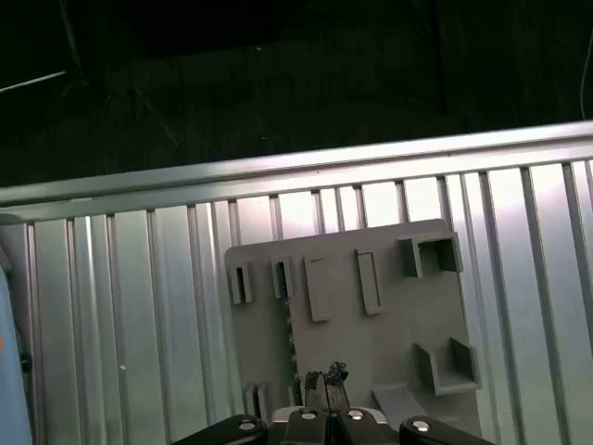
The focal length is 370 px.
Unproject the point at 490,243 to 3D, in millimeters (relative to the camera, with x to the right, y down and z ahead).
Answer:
(183, 16, 343)

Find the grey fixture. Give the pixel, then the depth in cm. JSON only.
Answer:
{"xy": [389, 316], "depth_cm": 33.1}

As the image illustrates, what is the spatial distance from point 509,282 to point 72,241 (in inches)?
16.30

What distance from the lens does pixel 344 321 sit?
33.2cm

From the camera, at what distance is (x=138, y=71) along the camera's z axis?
3.880 ft

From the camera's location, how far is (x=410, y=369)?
1.076ft

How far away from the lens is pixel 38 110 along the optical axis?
3.885ft

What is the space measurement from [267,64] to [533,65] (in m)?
0.857

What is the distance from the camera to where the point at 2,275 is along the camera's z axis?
0.314 meters

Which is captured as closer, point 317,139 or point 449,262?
point 449,262

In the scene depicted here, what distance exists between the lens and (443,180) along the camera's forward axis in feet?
1.142

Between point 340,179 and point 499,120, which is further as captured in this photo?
point 499,120

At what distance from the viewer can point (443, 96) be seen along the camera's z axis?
1158 mm

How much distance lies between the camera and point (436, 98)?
1.157 meters

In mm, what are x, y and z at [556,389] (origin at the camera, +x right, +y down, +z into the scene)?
(238, 149, 331)

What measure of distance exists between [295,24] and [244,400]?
46.55 inches

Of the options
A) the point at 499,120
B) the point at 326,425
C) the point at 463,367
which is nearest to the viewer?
the point at 326,425

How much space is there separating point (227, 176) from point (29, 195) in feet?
0.631
